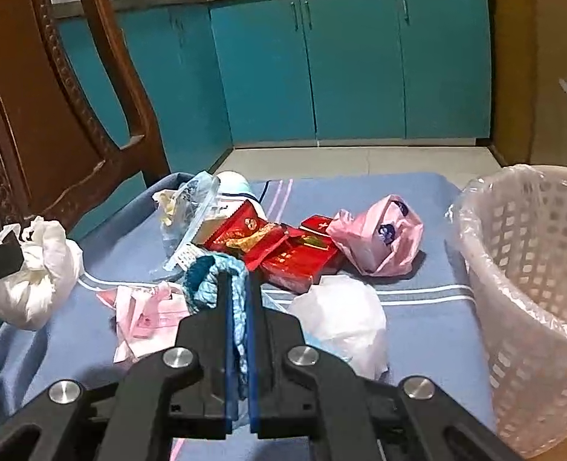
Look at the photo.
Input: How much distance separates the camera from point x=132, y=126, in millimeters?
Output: Approximately 488 millimeters
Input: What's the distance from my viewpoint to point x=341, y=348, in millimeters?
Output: Approximately 202 millimeters
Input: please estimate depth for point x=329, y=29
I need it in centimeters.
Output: Approximately 141.2 centimeters
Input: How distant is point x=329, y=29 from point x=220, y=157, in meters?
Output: Approximately 0.769 meters
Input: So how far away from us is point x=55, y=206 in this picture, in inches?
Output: Approximately 13.1 inches
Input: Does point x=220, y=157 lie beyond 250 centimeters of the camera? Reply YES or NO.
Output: NO
